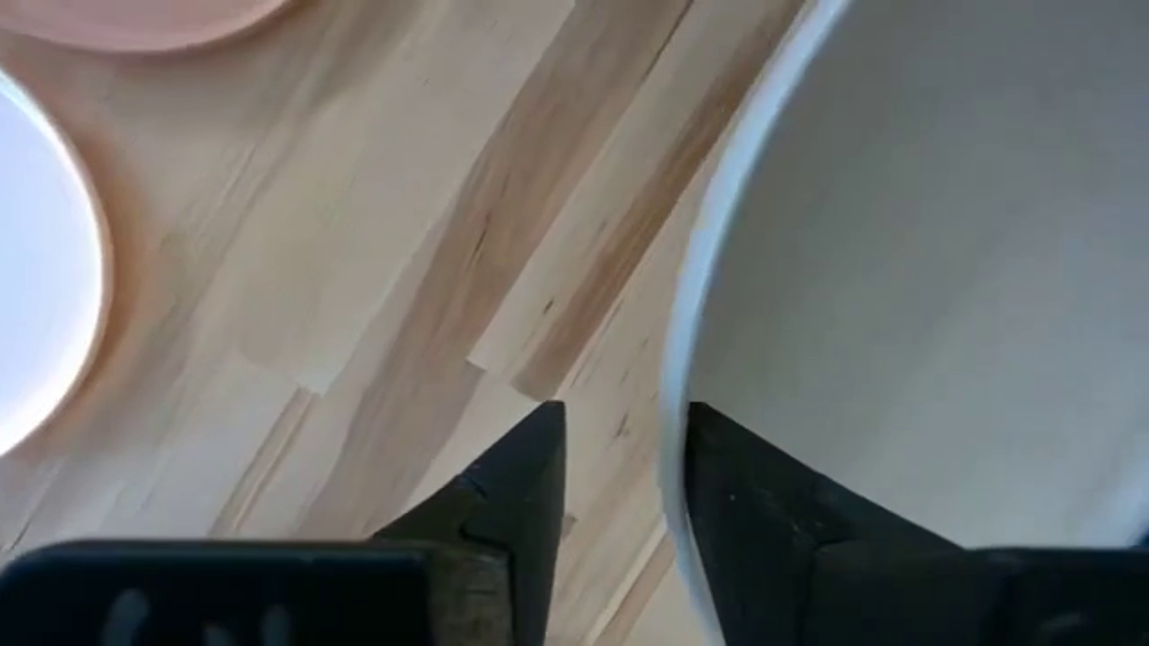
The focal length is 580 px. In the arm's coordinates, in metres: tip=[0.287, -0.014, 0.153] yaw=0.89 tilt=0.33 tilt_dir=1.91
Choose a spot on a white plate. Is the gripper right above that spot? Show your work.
White plate: pixel (54, 243)
Where the gripper would land: (538, 344)
Error right in the image ≈ -0.196 m
Error up in the image ≈ 0.045 m
Image right, in the arm's axes = (cos(yaw), sin(yaw)) = (cos(0.89), sin(0.89)) = (0.629, 0.777)
Image up, in the arm's axes = (-sin(yaw), cos(yaw)) = (-0.777, 0.629)
Move = error right · image right + error up · image up = -0.196 · (0.629, 0.777) + 0.045 · (-0.777, 0.629) = (-0.158, -0.124) m
New position = tip + move = (0.287, -0.014) + (-0.158, -0.124) = (0.129, -0.138) m
Distance to move = √((-0.158)² + (-0.124)²) = 0.201 m
Lined up (within 0.02 m)? 0.201 ≥ 0.02, so no
